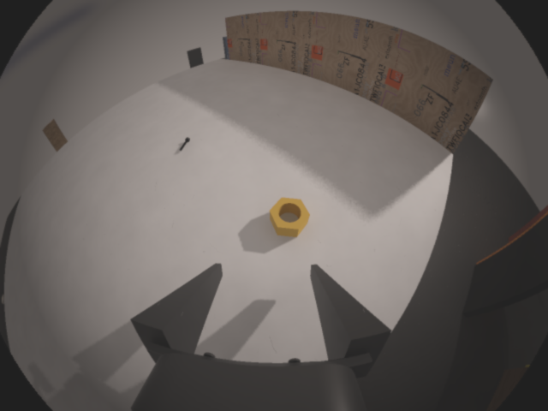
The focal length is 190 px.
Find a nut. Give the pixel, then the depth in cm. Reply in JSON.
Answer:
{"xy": [290, 208], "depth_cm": 21.8}

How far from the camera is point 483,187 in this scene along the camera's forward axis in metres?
1.192

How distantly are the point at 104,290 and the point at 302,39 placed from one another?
2.761 feet

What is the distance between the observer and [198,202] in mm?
236

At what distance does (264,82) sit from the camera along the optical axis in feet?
1.579

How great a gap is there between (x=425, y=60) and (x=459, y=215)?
4.680ft

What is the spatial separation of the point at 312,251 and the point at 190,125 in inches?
13.64

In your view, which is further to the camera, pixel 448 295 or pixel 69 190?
pixel 448 295

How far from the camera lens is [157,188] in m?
0.251

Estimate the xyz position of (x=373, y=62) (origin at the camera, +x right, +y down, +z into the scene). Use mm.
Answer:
(291, -416, 382)

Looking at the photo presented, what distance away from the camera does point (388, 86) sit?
0.400 meters

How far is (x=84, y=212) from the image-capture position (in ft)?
0.743

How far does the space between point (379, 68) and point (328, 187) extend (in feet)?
1.505

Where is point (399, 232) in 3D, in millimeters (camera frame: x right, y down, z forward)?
(164, 35, 206)

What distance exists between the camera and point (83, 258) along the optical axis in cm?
17.9

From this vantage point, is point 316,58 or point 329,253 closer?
point 329,253

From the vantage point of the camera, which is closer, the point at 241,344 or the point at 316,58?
the point at 241,344

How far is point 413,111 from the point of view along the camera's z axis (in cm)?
38.8
